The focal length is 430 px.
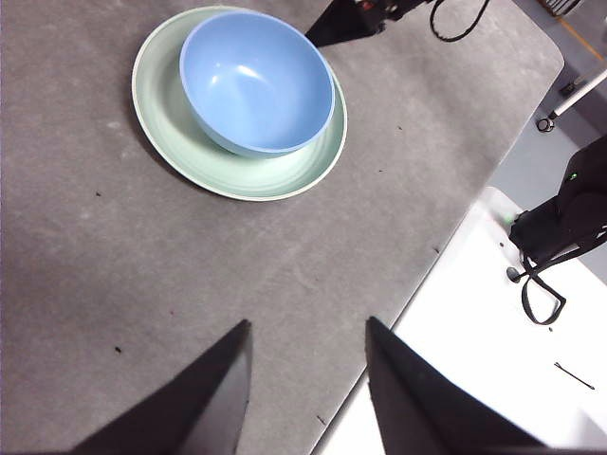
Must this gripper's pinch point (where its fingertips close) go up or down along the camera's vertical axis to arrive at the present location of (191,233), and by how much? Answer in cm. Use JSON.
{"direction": "up", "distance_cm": 2.5}

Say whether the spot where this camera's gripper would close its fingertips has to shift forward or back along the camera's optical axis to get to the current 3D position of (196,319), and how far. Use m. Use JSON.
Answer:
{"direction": "forward", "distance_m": 0.207}

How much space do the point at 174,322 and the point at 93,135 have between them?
0.17 metres

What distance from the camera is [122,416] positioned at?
76mm

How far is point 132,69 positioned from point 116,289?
0.21 meters

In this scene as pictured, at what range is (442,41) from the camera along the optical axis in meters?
0.66

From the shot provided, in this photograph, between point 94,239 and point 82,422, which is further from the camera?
point 94,239

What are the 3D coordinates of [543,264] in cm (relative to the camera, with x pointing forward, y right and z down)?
(48.7, 26.2, 4.1)

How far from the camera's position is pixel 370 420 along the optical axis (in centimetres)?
35.2

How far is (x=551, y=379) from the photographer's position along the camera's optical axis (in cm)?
45.1

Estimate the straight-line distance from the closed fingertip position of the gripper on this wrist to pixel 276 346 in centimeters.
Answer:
23.5

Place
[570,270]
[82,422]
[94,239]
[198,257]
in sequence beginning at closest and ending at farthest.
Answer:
[82,422] < [94,239] < [198,257] < [570,270]

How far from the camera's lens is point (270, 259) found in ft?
1.24

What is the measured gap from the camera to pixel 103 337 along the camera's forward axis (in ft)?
0.98

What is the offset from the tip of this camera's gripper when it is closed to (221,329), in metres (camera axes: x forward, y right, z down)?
(0.212, -0.070, 0.049)

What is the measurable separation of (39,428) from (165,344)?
0.09 meters

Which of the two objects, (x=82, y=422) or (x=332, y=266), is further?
(x=332, y=266)

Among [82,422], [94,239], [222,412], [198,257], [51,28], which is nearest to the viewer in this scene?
[222,412]

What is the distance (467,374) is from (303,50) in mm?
354

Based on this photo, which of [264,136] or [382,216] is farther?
[382,216]

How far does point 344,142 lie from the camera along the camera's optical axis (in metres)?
0.48

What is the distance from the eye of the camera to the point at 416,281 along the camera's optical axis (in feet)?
1.43

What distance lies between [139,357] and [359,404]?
0.18 m

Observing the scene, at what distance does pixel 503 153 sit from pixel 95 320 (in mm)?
539

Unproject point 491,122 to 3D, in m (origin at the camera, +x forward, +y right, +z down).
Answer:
(0.622, 0.260, -0.152)

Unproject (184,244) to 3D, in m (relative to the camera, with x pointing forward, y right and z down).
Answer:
(0.352, -0.103, 0.013)

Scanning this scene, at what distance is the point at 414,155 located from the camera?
1.708 ft
